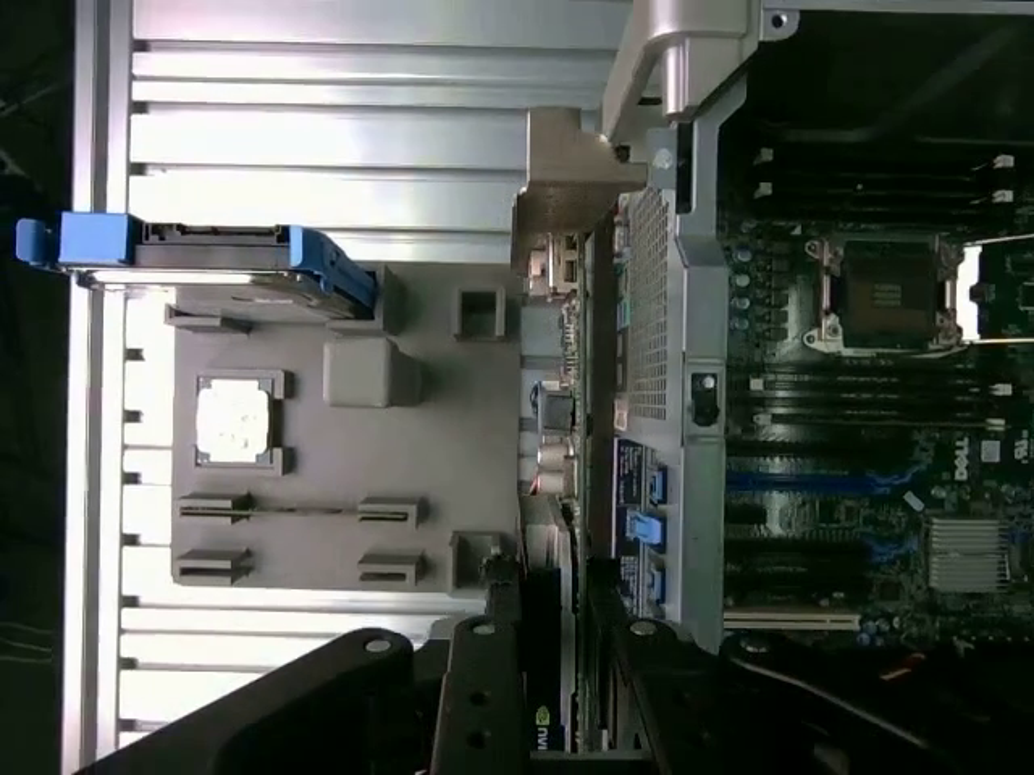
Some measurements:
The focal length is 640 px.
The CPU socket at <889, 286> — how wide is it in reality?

8.0cm

